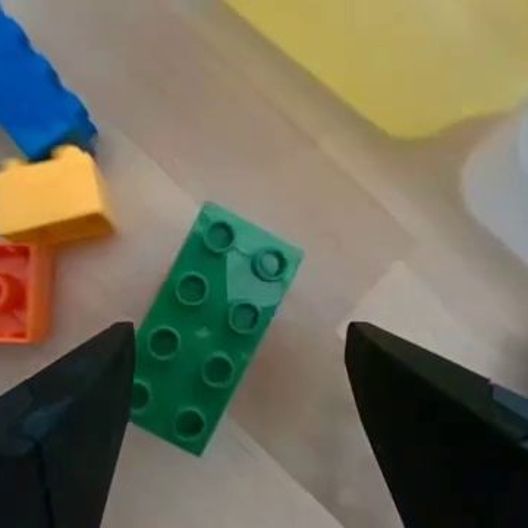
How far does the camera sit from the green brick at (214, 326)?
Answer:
Looks like 132 millimeters.
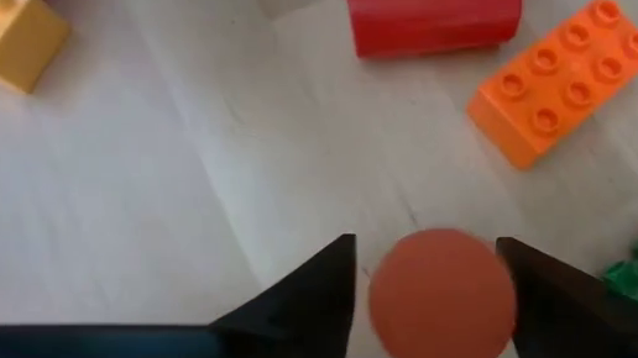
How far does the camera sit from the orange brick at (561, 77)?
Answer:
Looks like 137 millimeters.
